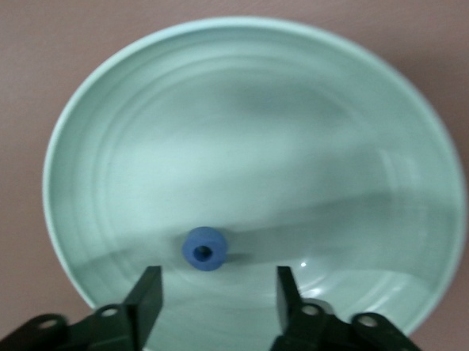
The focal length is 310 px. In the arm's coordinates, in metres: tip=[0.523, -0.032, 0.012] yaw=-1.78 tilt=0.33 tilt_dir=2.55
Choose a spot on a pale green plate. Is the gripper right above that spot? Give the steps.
Pale green plate: pixel (265, 131)
Where the gripper would land: (221, 270)
Gap right in the image ≈ 0.023 m
Gap up in the image ≈ 0.079 m
Image right, in the arm's axes = (cos(yaw), sin(yaw)) = (cos(-1.78), sin(-1.78)) = (-0.208, -0.978)
Image up, in the arm's axes = (-sin(yaw), cos(yaw)) = (0.978, -0.208)
Move = gap right × image right + gap up × image up = 0.023 × (-0.208, -0.978) + 0.079 × (0.978, -0.208) = (0.072, -0.039) m
New position = tip + move = (0.523, -0.032) + (0.072, -0.039) = (0.595, -0.071) m
Length of the move = √(0.072² + (-0.039)²) = 0.082 m
Lined up (within 0.02 m)? 0.082 ≥ 0.02, so no
